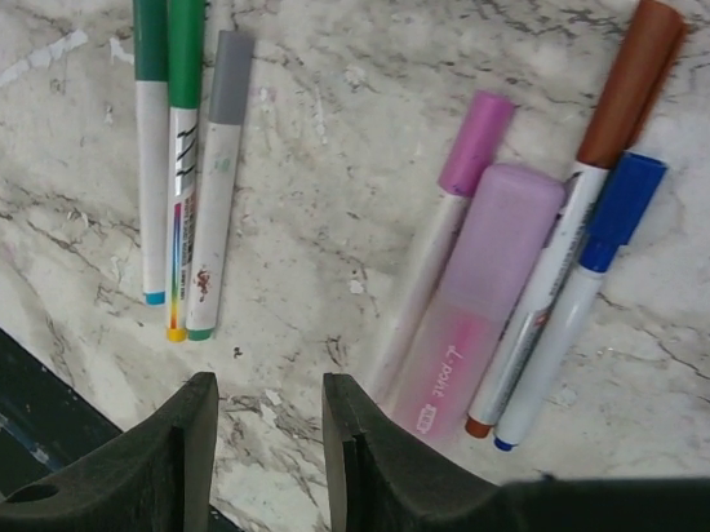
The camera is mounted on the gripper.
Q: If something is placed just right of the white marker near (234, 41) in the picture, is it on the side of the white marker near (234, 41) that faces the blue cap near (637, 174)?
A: yes
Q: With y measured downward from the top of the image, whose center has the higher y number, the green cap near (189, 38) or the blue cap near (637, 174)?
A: the blue cap
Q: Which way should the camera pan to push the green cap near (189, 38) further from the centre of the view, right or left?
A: right
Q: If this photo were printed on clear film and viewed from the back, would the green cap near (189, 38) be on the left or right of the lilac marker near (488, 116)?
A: right
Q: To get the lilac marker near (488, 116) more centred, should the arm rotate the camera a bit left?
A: no
